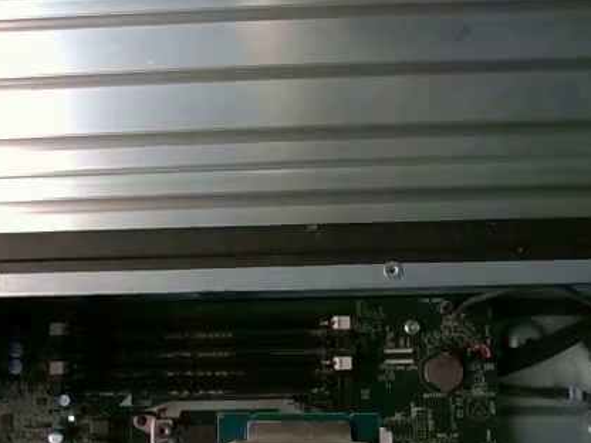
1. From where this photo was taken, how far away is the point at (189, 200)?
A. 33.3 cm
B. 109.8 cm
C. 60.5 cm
A
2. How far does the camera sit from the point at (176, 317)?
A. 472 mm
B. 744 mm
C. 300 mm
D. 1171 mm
C
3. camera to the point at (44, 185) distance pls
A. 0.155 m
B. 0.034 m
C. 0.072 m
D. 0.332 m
D
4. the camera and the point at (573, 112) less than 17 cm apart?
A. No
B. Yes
A
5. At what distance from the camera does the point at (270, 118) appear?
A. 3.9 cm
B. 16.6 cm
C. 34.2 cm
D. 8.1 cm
C
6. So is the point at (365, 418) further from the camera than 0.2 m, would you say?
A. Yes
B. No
B
